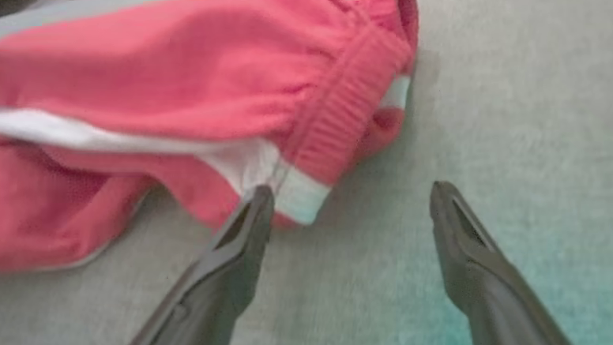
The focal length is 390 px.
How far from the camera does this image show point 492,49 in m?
0.171

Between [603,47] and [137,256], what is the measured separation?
21.1 centimetres

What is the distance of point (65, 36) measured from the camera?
156mm

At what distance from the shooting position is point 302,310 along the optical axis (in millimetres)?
123

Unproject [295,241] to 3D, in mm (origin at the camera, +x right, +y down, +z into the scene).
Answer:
(-3, 24, 137)

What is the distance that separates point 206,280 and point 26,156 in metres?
0.126

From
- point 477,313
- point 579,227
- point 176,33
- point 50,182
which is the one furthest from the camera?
point 50,182

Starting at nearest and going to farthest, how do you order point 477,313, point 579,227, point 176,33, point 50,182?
point 477,313 < point 579,227 < point 176,33 < point 50,182

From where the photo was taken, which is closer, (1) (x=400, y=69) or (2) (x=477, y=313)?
(2) (x=477, y=313)

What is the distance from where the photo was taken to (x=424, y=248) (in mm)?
123

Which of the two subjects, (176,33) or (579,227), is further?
(176,33)

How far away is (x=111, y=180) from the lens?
0.159 metres

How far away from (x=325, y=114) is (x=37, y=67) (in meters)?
0.118

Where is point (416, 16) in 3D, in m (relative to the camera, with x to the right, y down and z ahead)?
(0.048, -0.068, 0.166)

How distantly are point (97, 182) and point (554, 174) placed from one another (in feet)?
0.564

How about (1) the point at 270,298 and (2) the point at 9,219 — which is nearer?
(1) the point at 270,298

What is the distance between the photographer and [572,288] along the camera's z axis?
10.3 cm

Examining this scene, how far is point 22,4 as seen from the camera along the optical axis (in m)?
2.118

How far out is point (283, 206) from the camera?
122 mm

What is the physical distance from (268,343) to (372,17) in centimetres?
11.9

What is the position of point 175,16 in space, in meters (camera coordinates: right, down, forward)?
(-0.046, -0.056, 0.142)

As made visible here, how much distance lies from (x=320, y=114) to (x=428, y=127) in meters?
0.056

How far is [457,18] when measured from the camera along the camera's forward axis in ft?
0.640
